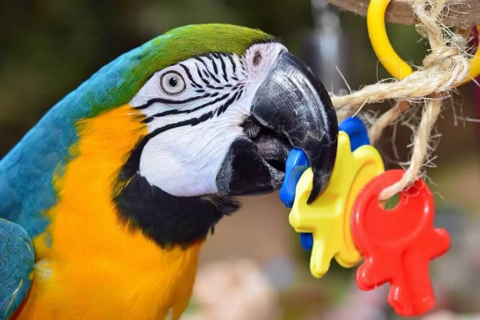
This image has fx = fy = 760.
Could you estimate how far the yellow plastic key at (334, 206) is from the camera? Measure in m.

That's 0.330 meters.

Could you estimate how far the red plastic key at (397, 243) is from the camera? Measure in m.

That's 0.333 meters.

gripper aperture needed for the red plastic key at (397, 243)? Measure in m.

I'd put it at 0.040 meters.

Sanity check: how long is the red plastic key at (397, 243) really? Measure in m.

around 0.065 meters

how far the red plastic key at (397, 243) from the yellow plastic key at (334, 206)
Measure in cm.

They're about 3.3 centimeters apart.

